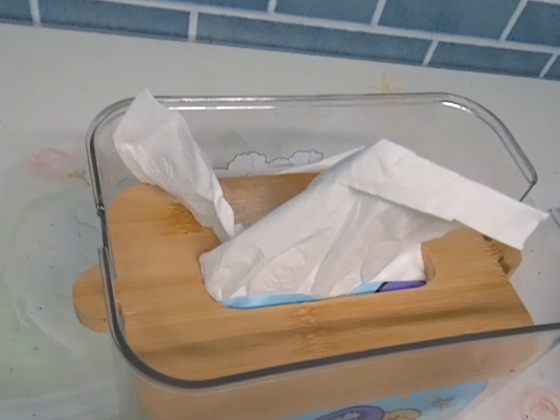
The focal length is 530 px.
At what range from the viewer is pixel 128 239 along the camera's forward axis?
0.211m

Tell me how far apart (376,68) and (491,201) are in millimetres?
326

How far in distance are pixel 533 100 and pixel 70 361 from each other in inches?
17.41

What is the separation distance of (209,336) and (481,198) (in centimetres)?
10.2

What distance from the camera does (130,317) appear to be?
0.610 ft

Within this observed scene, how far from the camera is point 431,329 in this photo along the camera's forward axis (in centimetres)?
21.3

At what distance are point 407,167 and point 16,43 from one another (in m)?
0.337

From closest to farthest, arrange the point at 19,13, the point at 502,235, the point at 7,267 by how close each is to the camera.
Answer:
1. the point at 502,235
2. the point at 7,267
3. the point at 19,13

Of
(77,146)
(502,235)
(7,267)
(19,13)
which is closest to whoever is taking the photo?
(502,235)

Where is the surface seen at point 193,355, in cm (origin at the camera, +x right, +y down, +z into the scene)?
(-3.1, 5.0, 18.2)

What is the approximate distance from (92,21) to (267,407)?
0.385m

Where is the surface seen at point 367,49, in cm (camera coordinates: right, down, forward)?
(7.7, -13.0, 52.5)

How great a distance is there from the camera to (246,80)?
0.430 metres

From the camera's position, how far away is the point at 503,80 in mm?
517

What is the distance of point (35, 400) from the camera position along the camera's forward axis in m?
0.232

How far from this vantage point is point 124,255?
20.5cm

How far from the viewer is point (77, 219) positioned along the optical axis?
30.5 cm

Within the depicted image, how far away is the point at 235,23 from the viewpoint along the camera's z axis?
488 millimetres

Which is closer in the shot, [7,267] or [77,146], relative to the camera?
[7,267]

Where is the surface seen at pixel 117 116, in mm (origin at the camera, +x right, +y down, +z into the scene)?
(-62, -31, 204)

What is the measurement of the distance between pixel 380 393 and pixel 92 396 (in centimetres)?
13.7
